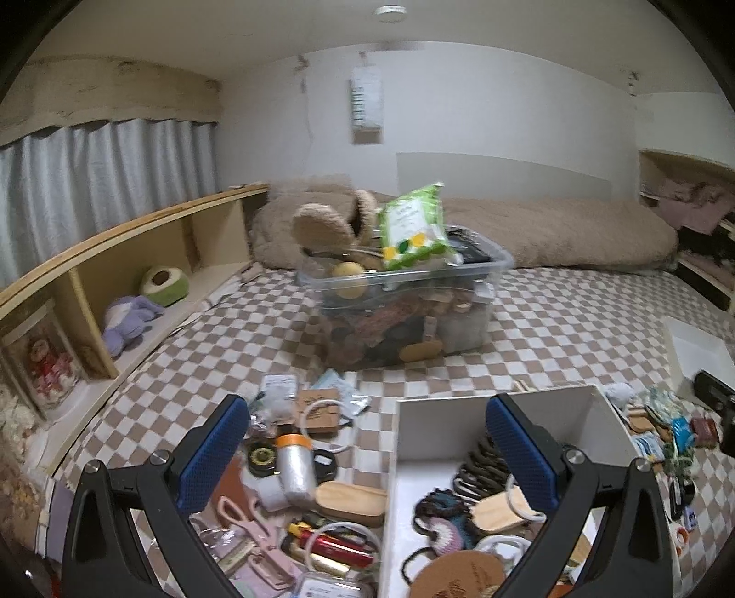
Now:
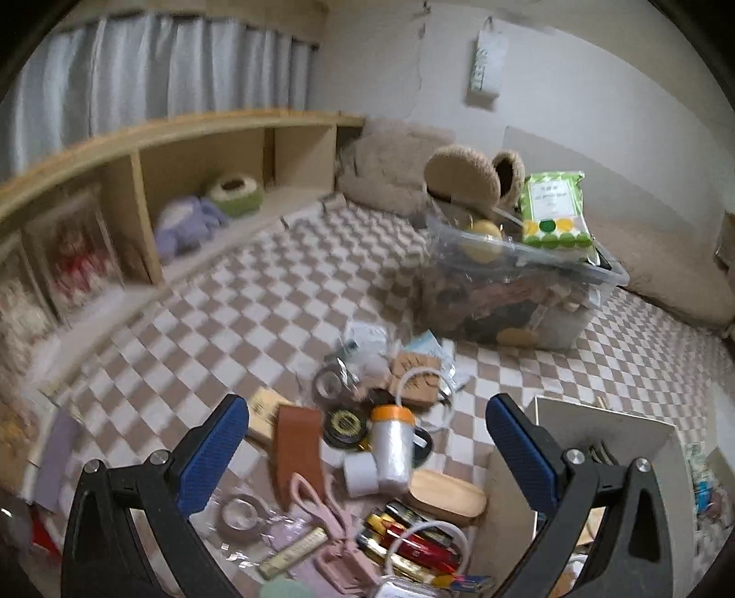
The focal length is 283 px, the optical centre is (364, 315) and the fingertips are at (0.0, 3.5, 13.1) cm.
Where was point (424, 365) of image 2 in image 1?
[323, 398]
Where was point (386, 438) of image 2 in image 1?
[285, 461]
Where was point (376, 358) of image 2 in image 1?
[282, 401]
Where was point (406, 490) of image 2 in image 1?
[313, 500]
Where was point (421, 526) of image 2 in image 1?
[327, 528]
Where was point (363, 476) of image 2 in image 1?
[273, 493]
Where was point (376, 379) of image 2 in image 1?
[285, 418]
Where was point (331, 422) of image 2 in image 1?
[251, 457]
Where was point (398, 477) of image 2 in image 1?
[299, 489]
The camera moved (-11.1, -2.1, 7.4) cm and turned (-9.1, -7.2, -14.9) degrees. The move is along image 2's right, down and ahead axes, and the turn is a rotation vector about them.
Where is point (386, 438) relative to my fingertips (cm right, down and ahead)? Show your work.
In image 1: (285, 461)
Lens distortion: too large to triangulate
Depth by eye ≈ 25.6 cm
Right of the camera ≈ 2.1 cm
Down from the camera ≈ 11.9 cm
Offset = (right, down, depth) - fingertips = (2.1, 11.9, 25.6) - (0.0, 3.5, 13.1) = (2.1, 8.4, 12.5) cm
Between the fingers? no
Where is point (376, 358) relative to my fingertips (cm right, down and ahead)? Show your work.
In image 1: (282, 401)
Lens distortion: too large to triangulate
Depth by eye ≈ 35.8 cm
Right of the camera = (x - centre x) · depth / focal length = (376 - 364) · 35.8 / 283 = 1.5 cm
Down from the camera = (y - centre y) · depth / focal length = (358 - 315) · 35.8 / 283 = 5.4 cm
Offset = (right, down, depth) - fingertips = (1.5, 5.4, 35.8) - (0.0, 3.5, 13.1) = (1.5, 1.9, 22.7) cm
Between the fingers? no
